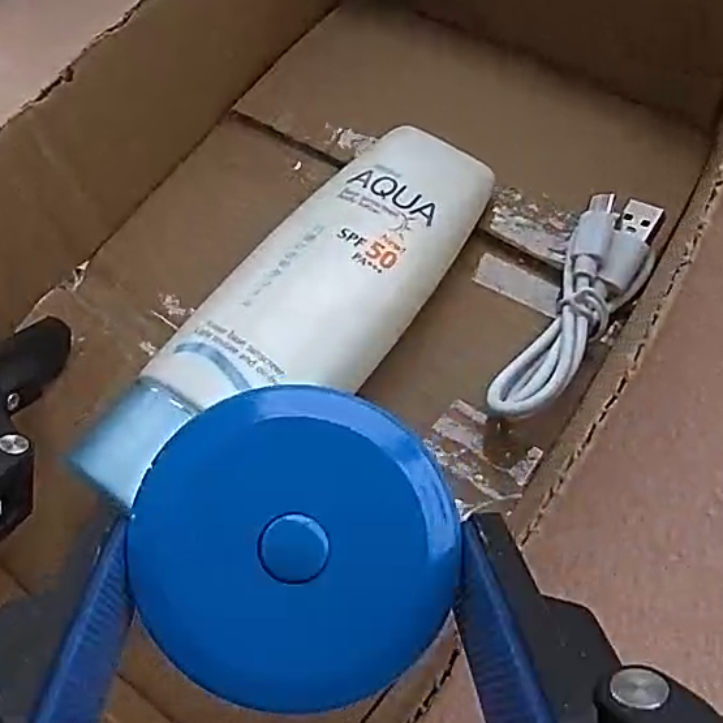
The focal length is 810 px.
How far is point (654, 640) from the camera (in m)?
0.18
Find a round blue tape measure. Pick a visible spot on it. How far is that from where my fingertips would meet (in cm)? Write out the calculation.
Where the fingertips would meet: at (297, 545), depth ≈ 12.9 cm
Round blue tape measure: at (297, 526), depth ≈ 11.0 cm
Ahead = object depth - fingertip depth = 11.0 - 12.9 = -1.9 cm
Right of the fingertips ≈ 0.0 cm
Down from the fingertips ≈ -0.8 cm
Straight-line distance = √(ahead² + right² + down²) = √((-1.9)² + 0.0² + (-0.8)²) = 2.1 cm
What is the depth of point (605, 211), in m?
0.21
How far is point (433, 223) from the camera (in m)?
0.21
